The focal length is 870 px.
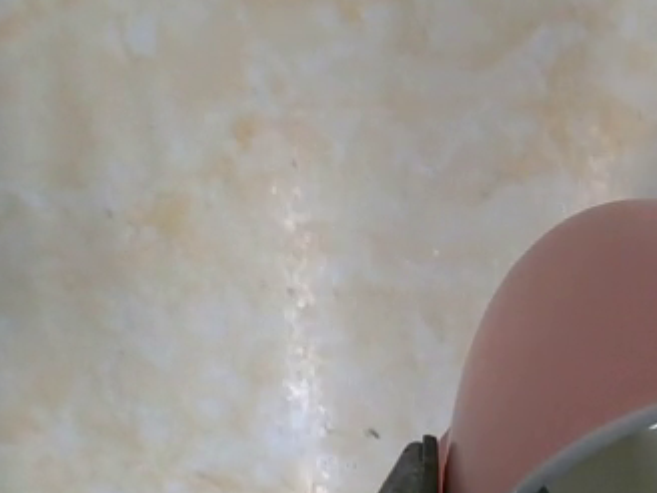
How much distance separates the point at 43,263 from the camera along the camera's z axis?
1.291 ft

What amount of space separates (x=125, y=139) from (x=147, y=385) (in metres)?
0.101

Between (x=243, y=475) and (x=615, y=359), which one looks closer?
(x=615, y=359)

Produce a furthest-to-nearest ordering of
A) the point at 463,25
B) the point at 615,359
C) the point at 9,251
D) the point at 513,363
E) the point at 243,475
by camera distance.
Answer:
1. the point at 9,251
2. the point at 243,475
3. the point at 463,25
4. the point at 513,363
5. the point at 615,359

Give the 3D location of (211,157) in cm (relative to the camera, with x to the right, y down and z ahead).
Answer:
(-4.3, -3.3, 35.0)

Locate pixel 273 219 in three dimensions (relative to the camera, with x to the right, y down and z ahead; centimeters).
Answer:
(-1.9, -1.0, 34.1)

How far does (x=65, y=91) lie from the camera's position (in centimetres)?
37.5

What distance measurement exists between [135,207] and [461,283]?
0.139 metres

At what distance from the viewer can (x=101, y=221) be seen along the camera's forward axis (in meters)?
0.377

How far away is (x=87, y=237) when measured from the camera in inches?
15.01

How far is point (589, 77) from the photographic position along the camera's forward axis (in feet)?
0.922

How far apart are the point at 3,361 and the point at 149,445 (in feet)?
0.262

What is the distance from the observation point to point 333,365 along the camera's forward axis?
33.8cm

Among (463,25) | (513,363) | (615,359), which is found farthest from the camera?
(463,25)

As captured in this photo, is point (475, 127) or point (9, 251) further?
point (9, 251)

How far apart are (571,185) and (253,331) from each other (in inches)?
5.48

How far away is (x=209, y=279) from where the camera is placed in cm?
35.7

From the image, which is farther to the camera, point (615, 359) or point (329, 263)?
point (329, 263)

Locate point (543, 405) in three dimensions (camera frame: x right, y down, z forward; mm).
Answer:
(27, 20, 104)

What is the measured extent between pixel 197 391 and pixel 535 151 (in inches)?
6.75

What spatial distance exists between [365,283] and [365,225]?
0.022m

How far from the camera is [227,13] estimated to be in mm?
339

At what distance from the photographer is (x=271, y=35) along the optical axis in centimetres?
33.1
